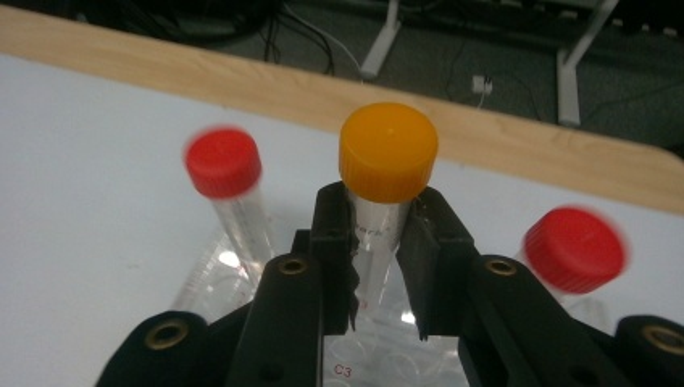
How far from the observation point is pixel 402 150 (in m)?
0.058

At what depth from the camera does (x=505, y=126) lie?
0.330 metres

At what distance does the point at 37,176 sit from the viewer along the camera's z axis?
24.6cm

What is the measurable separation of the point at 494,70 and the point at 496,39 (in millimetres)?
246

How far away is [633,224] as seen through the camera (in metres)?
0.246

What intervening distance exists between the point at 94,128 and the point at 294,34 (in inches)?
55.06

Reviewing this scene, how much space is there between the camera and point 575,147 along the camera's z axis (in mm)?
317

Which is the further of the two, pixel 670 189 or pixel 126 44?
pixel 126 44

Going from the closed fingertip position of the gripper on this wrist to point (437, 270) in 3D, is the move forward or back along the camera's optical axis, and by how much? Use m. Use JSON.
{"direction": "back", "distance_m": 0.037}

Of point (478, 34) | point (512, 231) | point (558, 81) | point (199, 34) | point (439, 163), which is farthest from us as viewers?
point (478, 34)

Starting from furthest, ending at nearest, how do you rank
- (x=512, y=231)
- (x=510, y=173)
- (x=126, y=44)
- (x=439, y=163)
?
(x=126, y=44) → (x=510, y=173) → (x=439, y=163) → (x=512, y=231)

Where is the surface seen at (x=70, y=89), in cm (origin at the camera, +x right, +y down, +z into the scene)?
(-23.7, -9.0, 30.3)

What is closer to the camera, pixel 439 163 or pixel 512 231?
pixel 512 231

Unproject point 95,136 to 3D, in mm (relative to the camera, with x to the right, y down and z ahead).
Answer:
(-192, -44, 272)

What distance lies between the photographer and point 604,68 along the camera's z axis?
145.4 cm

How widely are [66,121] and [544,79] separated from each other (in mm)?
1556

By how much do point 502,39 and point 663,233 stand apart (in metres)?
1.571

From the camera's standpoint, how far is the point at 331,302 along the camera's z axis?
7.9 cm

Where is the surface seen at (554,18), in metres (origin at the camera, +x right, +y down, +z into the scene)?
(1.035, -0.849, 1.693)

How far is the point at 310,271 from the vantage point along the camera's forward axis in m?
0.068

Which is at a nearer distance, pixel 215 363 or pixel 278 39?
pixel 215 363

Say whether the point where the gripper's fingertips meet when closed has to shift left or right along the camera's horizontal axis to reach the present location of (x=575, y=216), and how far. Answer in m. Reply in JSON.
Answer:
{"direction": "right", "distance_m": 0.051}

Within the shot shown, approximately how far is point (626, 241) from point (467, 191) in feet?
0.361

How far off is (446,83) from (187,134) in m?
1.245

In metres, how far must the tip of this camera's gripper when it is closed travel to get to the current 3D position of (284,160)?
0.165

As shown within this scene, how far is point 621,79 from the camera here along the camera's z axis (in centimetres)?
140.7

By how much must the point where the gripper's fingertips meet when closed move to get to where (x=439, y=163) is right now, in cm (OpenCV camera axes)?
(6.7, -2.9, 15.9)
